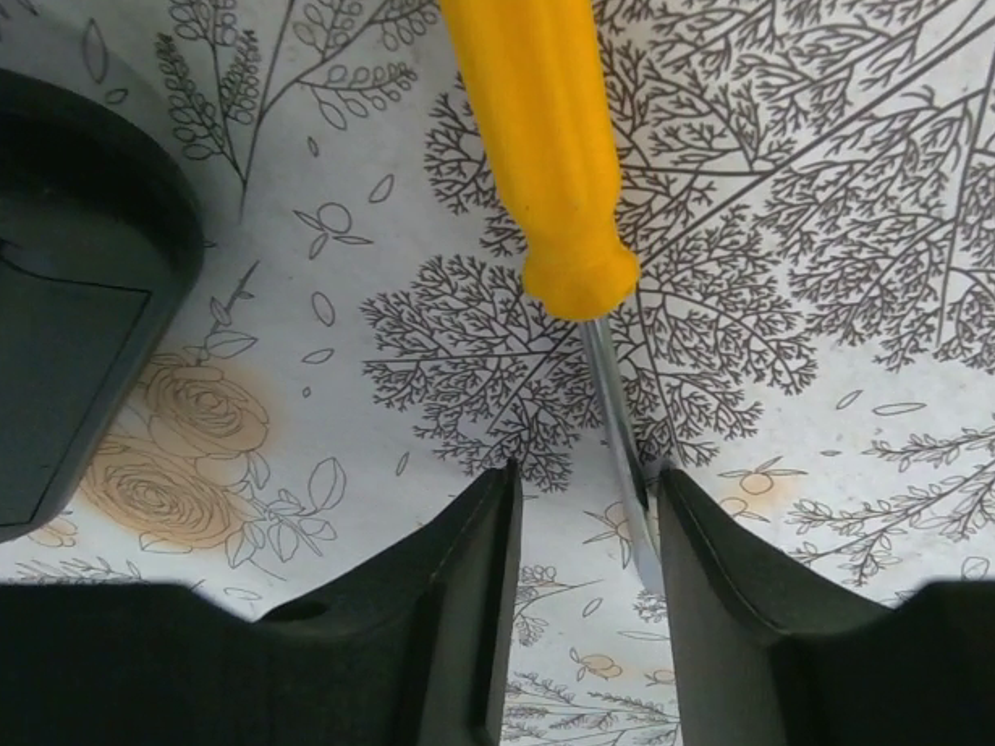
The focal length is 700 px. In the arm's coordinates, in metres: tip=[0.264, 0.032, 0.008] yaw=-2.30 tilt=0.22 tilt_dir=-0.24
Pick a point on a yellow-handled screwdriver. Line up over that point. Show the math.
Yellow-handled screwdriver: at (523, 33)
Going straight down, the gripper lands at: (591, 469)
Error right in the picture ≈ -0.005 m
Error up in the picture ≈ 0.090 m
Picture right, in the arm's axes = (cos(yaw), sin(yaw)) = (cos(-2.30), sin(-2.30)) = (-0.666, -0.746)
Picture up, in the arm's axes = (-sin(yaw), cos(yaw)) = (0.746, -0.666)
Move = error right × picture right + error up × picture up = -0.005 × (-0.666, -0.746) + 0.090 × (0.746, -0.666) = (0.070, -0.056) m
Goal = tip + move = (0.264, 0.032) + (0.070, -0.056) = (0.334, -0.024) m
Length of the move = √(0.070² + (-0.056)²) = 0.090 m
Already lined up (within 0.02 m)? 0.090 ≥ 0.02, so no
